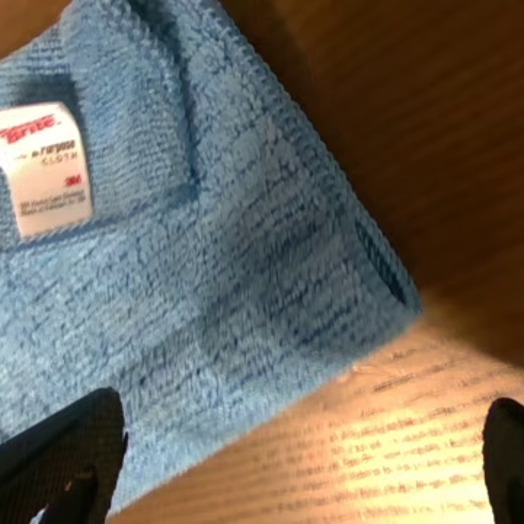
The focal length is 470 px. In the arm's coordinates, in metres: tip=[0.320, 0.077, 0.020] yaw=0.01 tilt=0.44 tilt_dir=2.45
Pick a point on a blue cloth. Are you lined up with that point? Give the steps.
Blue cloth: pixel (205, 300)
Spot straight below the gripper: (344, 374)
Offset right in the image ≈ -0.033 m
Offset up in the image ≈ 0.020 m
Image right, in the arm's axes = (cos(yaw), sin(yaw)) = (cos(0.01), sin(0.01)) = (1.000, 0.010)
Image up, in the arm's axes = (-sin(yaw), cos(yaw)) = (-0.010, 1.000)
Move = offset right * image right + offset up * image up = -0.033 * (1.000, 0.010) + 0.020 * (-0.010, 1.000) = (-0.033, 0.020) m
New position = tip + move = (0.320, 0.077) + (-0.033, 0.020) = (0.287, 0.097) m
Distance to move = sqrt((-0.033)^2 + 0.020^2) = 0.039 m
Lined up (within 0.02 m)? 0.039 >= 0.02, so no
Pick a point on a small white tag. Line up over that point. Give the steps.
Small white tag: pixel (31, 133)
Spot straight below the gripper: (344, 374)
Offset right in the image ≈ -0.069 m
Offset up in the image ≈ 0.062 m
Image right, in the arm's axes = (cos(yaw), sin(yaw)) = (cos(0.01), sin(0.01)) = (1.000, 0.010)
Image up, in the arm's axes = (-sin(yaw), cos(yaw)) = (-0.010, 1.000)
Move = offset right * image right + offset up * image up = -0.069 * (1.000, 0.010) + 0.062 * (-0.010, 1.000) = (-0.070, 0.061) m
New position = tip + move = (0.320, 0.077) + (-0.070, 0.061) = (0.250, 0.138) m
Distance to move = sqrt((-0.070)^2 + 0.061^2) = 0.093 m
Lined up already (within 0.02 m)? 0.093 >= 0.02, so no
